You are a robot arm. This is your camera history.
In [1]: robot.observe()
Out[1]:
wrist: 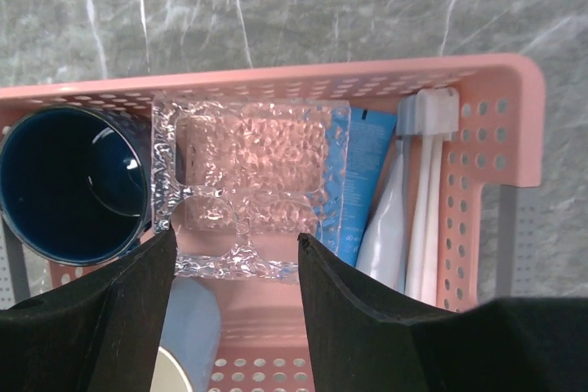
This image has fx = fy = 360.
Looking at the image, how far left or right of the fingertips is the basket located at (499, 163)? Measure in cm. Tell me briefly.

Maybe 14.0 cm to the right.

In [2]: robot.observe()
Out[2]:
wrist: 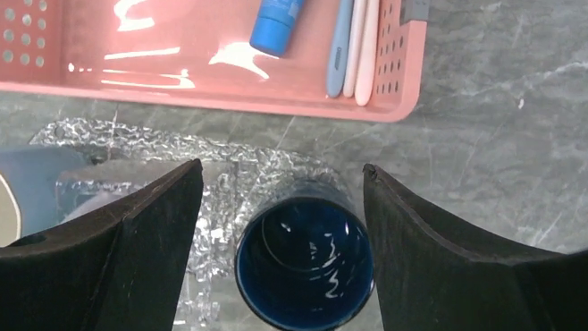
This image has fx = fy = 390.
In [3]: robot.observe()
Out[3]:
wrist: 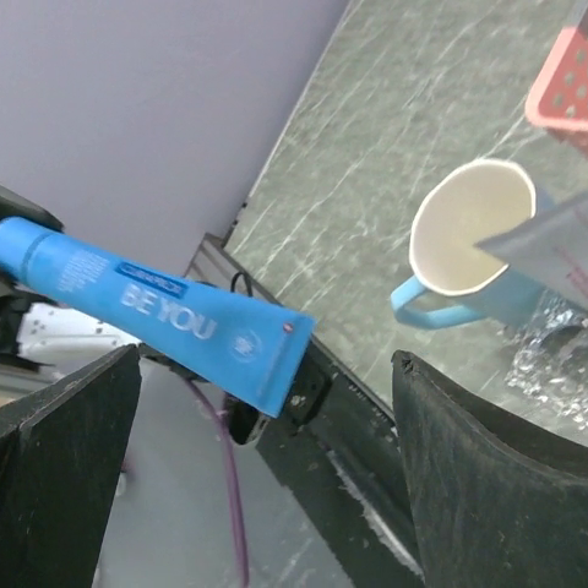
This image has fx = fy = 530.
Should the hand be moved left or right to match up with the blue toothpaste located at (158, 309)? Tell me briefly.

Left, that's it.

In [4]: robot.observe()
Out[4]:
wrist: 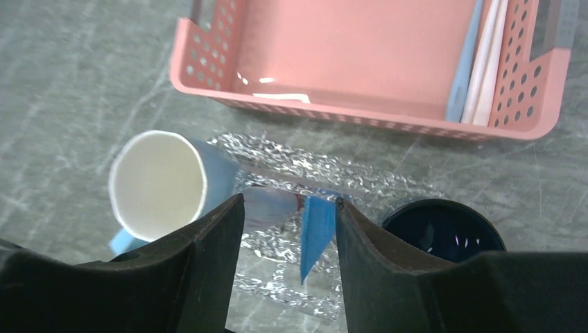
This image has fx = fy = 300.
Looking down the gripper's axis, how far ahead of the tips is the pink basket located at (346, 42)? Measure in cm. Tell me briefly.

21.8 cm.

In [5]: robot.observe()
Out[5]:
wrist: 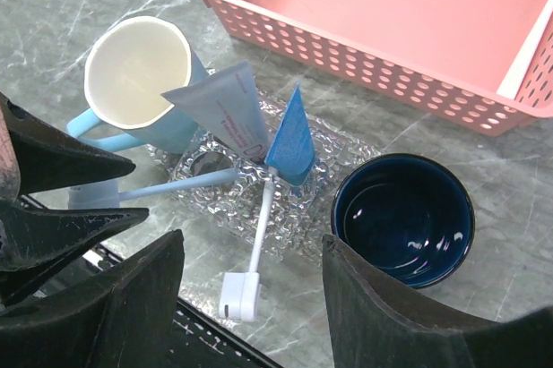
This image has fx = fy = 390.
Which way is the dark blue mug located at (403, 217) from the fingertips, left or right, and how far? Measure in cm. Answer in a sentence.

It comes to 12.1 cm to the right.

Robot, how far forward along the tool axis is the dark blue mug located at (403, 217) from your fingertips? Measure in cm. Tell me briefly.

About 11.2 cm.

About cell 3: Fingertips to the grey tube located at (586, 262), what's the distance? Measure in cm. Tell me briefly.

About 16.4 cm from the grey tube located at (586, 262).

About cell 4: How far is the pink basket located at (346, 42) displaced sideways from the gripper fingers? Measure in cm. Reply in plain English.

For the pink basket located at (346, 42): 5.4 cm to the right.

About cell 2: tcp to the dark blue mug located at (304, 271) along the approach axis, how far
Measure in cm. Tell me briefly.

2.9 cm from the fingertips.

